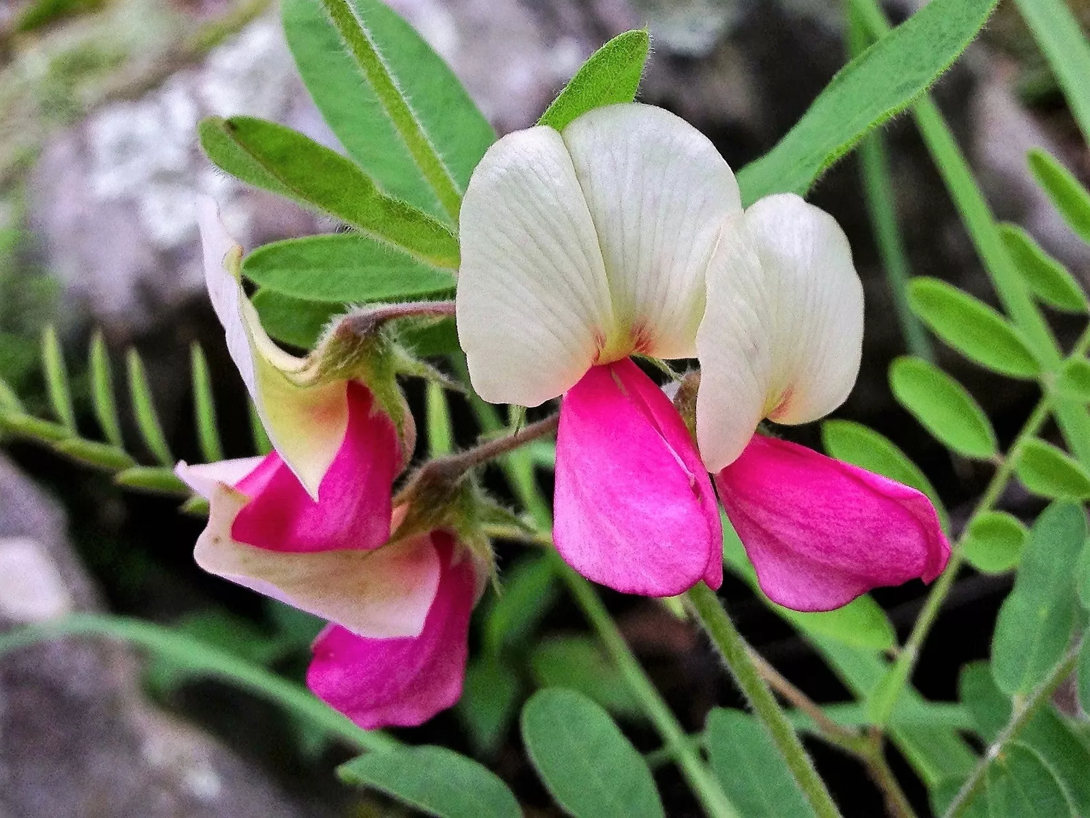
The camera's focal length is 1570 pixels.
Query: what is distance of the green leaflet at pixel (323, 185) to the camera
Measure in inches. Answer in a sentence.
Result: The z-distance from the camera to the green leaflet at pixel (323, 185) is 3.9 inches.
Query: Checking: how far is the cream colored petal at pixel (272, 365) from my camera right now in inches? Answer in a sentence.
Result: The distance from the camera to the cream colored petal at pixel (272, 365) is 4.1 inches.
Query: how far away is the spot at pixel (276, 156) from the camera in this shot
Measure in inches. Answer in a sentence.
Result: The spot at pixel (276, 156) appears at a camera distance of 3.9 inches.
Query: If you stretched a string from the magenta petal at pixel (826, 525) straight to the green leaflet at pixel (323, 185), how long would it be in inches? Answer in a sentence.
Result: The straight-line distance between the magenta petal at pixel (826, 525) and the green leaflet at pixel (323, 185) is 1.5 inches.
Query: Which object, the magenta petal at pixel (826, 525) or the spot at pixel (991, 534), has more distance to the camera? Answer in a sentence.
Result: Measured from the camera, the farther of the magenta petal at pixel (826, 525) and the spot at pixel (991, 534) is the spot at pixel (991, 534).
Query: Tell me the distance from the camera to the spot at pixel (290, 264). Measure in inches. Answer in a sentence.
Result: Relative to the camera, the spot at pixel (290, 264) sits at a depth of 4.7 inches.
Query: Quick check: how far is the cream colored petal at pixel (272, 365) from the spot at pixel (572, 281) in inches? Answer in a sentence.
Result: From the cream colored petal at pixel (272, 365) to the spot at pixel (572, 281) it is 0.8 inches.
